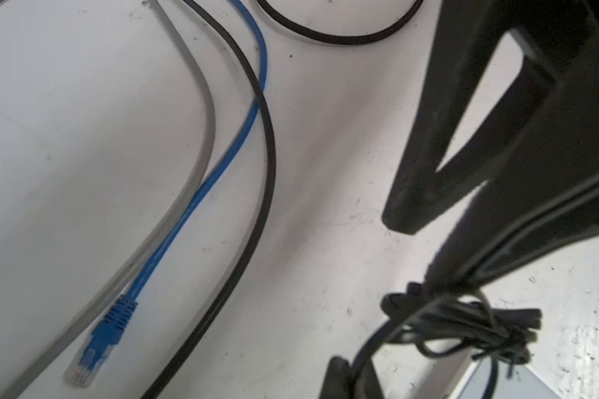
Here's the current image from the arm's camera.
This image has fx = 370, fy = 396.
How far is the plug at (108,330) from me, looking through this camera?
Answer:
about 199 mm
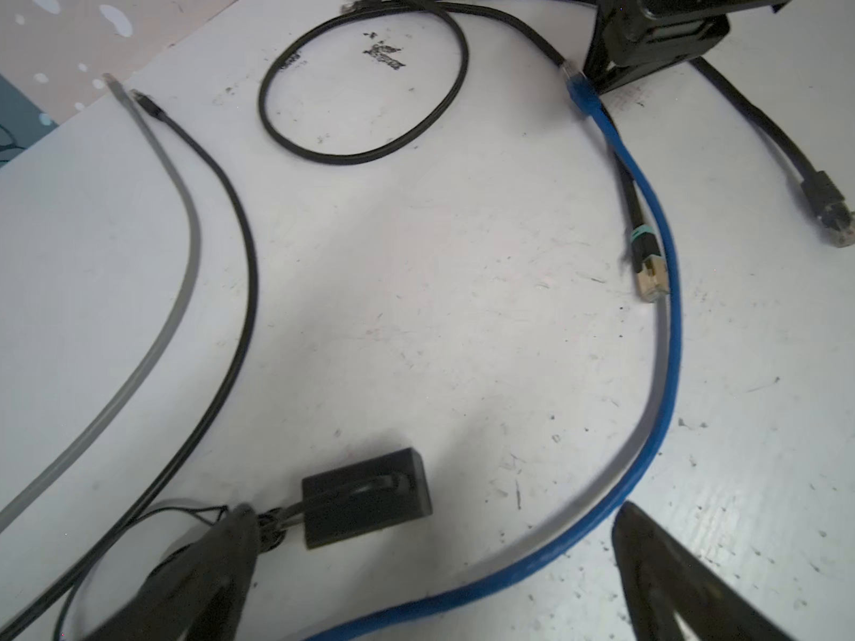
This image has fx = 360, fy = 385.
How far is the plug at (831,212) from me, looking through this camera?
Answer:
about 201 mm
